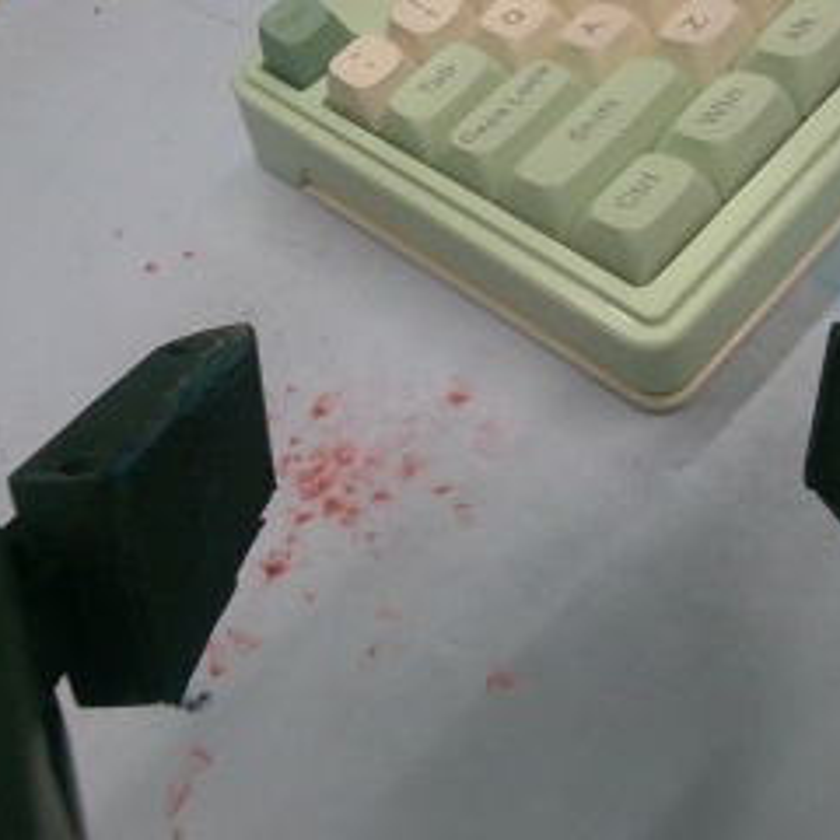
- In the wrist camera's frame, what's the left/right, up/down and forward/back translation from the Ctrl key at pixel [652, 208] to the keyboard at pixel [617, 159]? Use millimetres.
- 4 mm left, 12 mm up, 11 mm forward
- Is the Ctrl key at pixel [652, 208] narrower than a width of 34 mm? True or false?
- True
